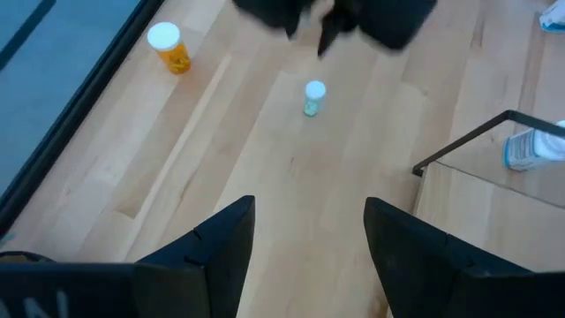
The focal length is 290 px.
To centre the orange bottle at (163, 34) in a zoomed-in view, which direction should the view window pan, left or right? -> left
If you crop this photo a little at a time from the top edge, which of the small white-capped bottle at (534, 148) or the orange bottle at (163, 34) gets cut off first? -> the orange bottle
To find the small white-capped bottle at (534, 148) in the image after spotting the orange bottle at (163, 34), should I look right or left? -> right
A caption banner slides in from one edge of the photo. From which edge, top or bottom, must it come to cover the orange bottle at (163, 34) before the small white-capped bottle at (534, 148)? -> top
Compared with the spot now at the image centre, does the small white-capped bottle at (534, 148) slip out of the picture later or earlier when the camera turns right? -> later
